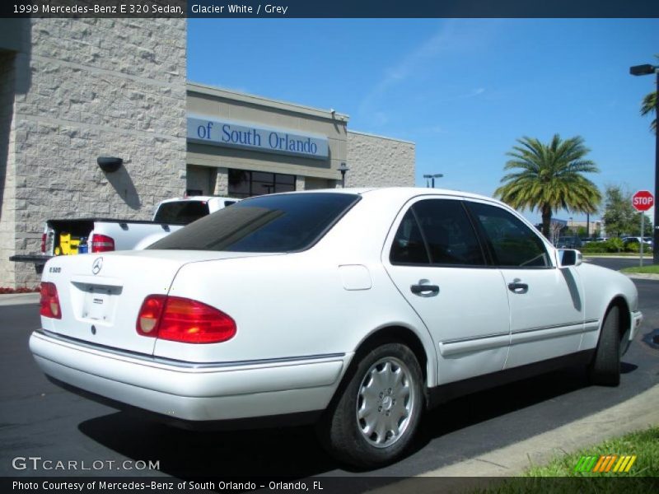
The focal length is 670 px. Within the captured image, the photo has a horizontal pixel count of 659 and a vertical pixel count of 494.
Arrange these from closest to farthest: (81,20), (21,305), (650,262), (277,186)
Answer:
(21,305)
(81,20)
(277,186)
(650,262)

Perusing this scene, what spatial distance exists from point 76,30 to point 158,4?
2473mm

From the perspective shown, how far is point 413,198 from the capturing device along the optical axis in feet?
14.6

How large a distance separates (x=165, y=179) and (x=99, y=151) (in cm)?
199

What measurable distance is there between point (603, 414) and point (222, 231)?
3.04m

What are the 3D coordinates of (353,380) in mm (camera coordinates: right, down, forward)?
(131, 721, 3633)

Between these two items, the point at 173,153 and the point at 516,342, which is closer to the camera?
the point at 516,342

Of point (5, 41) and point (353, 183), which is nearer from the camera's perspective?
point (5, 41)

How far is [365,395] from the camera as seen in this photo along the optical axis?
373cm

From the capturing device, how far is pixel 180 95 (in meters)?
17.6

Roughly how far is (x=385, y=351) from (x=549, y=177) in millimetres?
35034

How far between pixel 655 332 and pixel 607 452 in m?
6.24

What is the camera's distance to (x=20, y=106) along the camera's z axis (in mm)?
14352

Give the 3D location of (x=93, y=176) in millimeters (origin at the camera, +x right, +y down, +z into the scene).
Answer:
(-5510, -1644, 15750)

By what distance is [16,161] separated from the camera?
14.3 m

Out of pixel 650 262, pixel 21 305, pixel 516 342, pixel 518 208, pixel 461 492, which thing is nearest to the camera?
pixel 461 492

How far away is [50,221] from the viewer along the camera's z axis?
34.5 ft

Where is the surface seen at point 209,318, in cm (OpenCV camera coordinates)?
(-57, 34, 319)

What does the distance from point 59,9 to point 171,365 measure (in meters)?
14.0

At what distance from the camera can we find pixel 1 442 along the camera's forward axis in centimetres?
425

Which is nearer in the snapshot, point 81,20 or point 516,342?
point 516,342

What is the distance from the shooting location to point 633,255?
41719 millimetres

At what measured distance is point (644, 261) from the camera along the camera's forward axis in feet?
106
